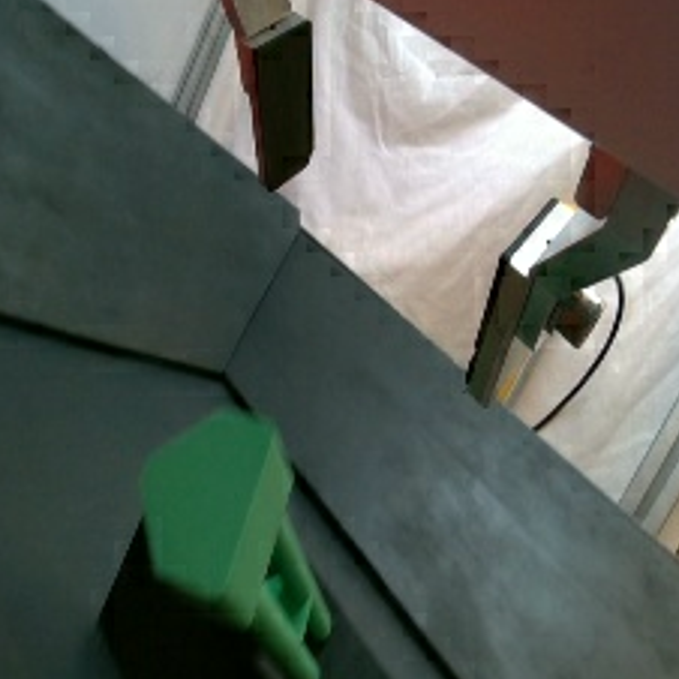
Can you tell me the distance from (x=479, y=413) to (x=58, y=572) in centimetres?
37.8

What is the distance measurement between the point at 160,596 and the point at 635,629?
14.11 inches

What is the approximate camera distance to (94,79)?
418 mm

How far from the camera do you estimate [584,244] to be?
0.102 m

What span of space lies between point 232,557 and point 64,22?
0.424 metres

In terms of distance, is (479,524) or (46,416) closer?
(46,416)

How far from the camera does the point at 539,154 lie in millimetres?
606

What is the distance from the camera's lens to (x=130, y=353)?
41.9 centimetres

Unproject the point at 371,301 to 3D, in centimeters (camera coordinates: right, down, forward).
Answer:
(3.8, -3.4, 56.8)

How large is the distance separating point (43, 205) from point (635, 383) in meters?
0.584

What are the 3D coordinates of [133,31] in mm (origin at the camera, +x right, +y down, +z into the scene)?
(-398, -447, 915)

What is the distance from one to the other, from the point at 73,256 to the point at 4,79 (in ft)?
0.346

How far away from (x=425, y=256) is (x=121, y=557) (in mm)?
493

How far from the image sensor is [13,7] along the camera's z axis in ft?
1.209

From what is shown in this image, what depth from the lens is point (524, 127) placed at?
624 mm

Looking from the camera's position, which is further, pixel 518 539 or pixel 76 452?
pixel 518 539

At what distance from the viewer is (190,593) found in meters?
0.122

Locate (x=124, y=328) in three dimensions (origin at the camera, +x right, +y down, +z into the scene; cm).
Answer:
(-18.8, -0.7, 41.4)

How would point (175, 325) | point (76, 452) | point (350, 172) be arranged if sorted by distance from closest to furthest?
point (76, 452), point (175, 325), point (350, 172)

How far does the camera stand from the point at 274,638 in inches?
6.91

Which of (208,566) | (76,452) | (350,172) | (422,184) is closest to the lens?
(208,566)

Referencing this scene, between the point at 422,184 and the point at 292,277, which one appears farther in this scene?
the point at 422,184

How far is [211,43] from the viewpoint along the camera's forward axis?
96.3 centimetres
